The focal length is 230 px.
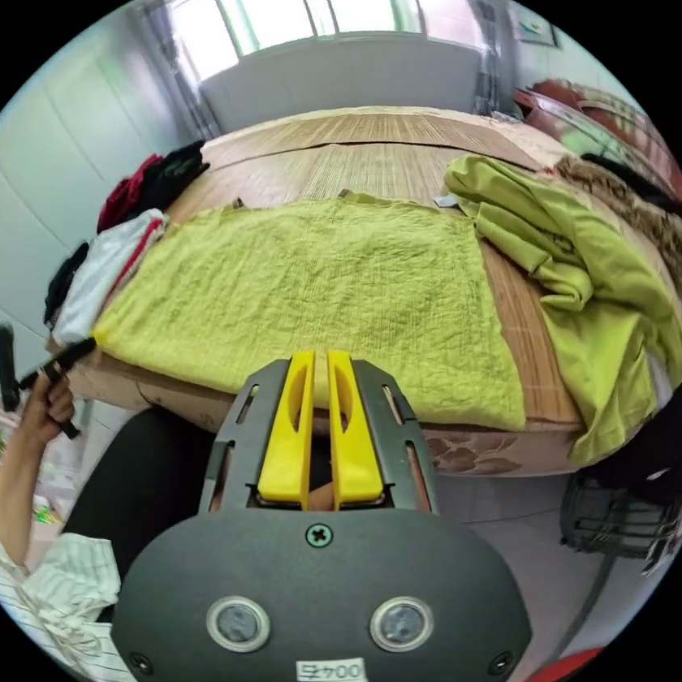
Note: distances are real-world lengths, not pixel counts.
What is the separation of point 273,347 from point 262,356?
20 millimetres

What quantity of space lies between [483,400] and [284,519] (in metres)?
0.27

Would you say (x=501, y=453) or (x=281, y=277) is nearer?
(x=501, y=453)

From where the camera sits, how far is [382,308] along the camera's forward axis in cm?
32.1

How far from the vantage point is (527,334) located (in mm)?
287

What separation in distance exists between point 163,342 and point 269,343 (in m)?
0.21

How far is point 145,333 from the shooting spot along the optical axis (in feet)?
1.11

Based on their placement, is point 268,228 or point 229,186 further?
point 229,186

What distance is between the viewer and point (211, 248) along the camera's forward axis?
0.42m

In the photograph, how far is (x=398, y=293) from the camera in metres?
0.33

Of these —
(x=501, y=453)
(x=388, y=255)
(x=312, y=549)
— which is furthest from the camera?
(x=388, y=255)

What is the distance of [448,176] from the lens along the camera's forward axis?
456 mm

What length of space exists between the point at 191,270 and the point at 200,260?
30 millimetres

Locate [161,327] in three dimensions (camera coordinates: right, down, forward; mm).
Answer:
(-335, -34, 345)

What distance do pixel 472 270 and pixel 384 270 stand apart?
152mm

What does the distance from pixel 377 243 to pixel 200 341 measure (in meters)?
0.34

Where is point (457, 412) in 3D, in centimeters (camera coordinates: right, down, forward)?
(13.7, 8.0, 23.8)

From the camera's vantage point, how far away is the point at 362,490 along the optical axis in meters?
0.06

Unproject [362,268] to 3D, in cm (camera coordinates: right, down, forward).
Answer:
(3.5, -11.8, 36.2)

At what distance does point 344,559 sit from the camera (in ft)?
0.12

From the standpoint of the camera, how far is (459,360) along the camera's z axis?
0.27 m

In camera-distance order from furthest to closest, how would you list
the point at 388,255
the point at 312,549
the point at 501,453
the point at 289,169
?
1. the point at 289,169
2. the point at 388,255
3. the point at 501,453
4. the point at 312,549
